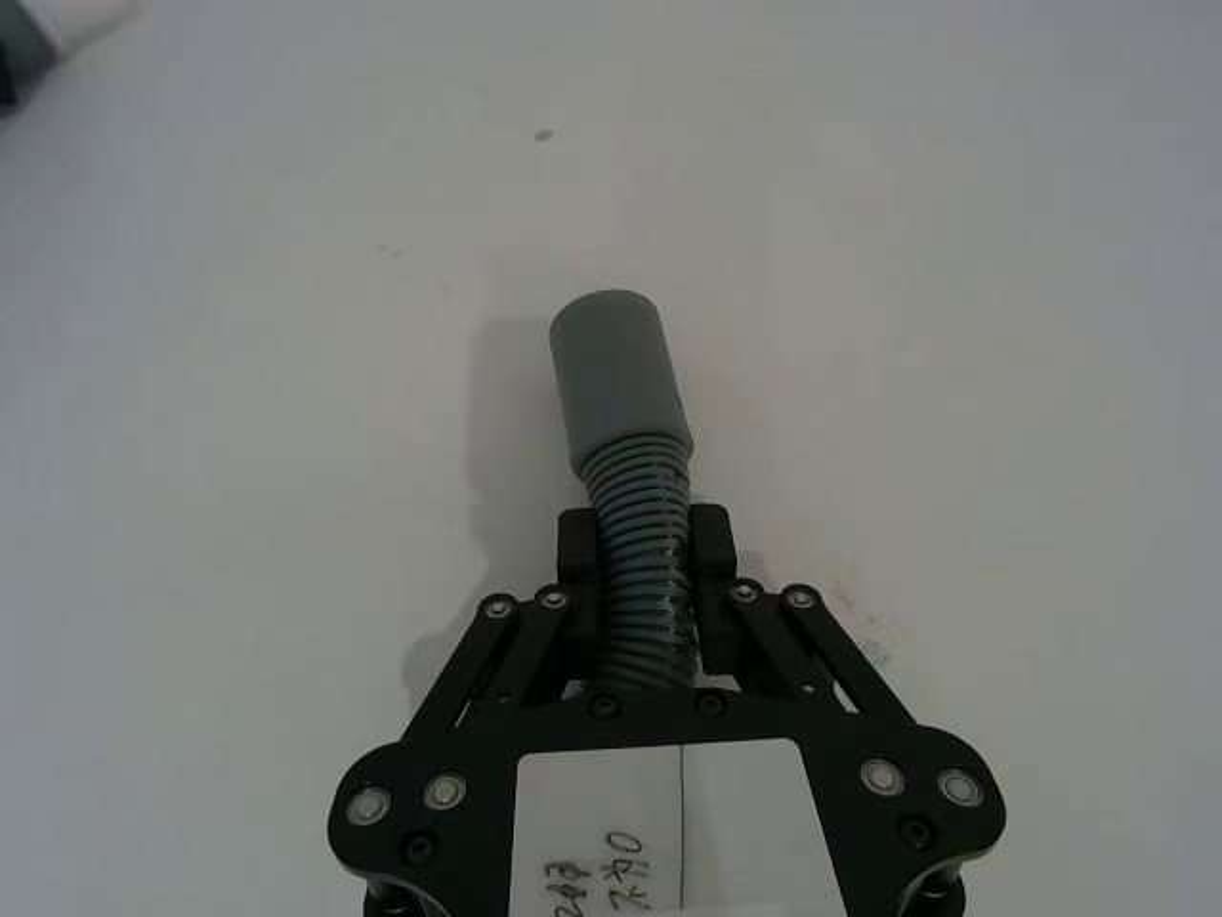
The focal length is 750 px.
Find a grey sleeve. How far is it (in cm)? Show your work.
Pixel: (615, 379)
Opposite edges: (557, 390), (672, 368)
Apparent size = √((672 − 557)² + (390 − 368)²) = 117 px
Real size ≈ 2.8 cm
Depth = focal length × real size ÷ apparent size = 750 × 2.8 ÷ 117 = 17.9 cm
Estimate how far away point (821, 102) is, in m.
0.230
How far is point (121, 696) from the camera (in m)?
0.165
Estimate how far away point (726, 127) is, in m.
0.226
